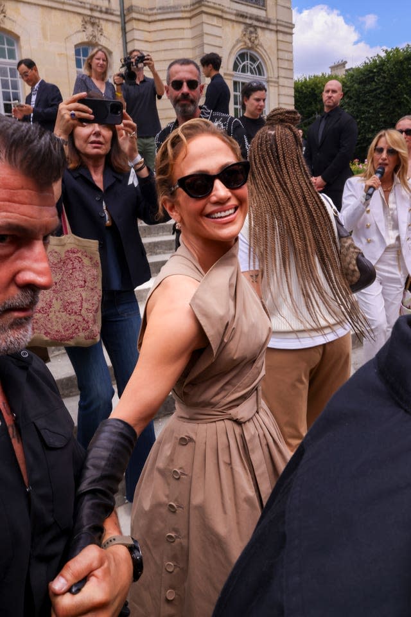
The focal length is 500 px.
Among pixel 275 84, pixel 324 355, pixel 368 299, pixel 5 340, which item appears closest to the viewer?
pixel 5 340

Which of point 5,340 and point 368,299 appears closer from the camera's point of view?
point 5,340

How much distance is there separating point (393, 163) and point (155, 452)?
358 centimetres

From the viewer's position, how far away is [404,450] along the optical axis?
54 cm

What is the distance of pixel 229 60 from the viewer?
17297mm

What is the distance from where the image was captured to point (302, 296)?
8.34 ft

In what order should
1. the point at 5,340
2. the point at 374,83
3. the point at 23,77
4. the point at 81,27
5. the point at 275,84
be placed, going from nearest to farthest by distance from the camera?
the point at 5,340 → the point at 23,77 → the point at 81,27 → the point at 275,84 → the point at 374,83

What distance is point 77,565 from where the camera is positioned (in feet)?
3.71

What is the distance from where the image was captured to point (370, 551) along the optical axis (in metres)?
0.49

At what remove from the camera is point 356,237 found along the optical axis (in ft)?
14.1

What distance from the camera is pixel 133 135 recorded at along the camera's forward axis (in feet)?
9.63

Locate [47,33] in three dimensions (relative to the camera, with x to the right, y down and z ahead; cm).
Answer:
(-442, -767, 1395)

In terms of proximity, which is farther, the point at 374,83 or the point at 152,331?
the point at 374,83

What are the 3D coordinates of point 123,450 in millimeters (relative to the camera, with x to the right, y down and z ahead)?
(-238, 413, 1450)

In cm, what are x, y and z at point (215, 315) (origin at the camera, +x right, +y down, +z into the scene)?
(3, 2, 158)

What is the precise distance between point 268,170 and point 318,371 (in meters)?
1.10

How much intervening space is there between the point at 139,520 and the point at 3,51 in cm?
1526

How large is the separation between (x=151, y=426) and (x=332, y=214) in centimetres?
168

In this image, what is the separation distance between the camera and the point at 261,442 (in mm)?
1796

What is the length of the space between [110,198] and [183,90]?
143cm

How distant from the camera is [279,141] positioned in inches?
103

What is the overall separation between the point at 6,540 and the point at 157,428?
9.18 feet

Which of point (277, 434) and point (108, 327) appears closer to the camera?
point (277, 434)
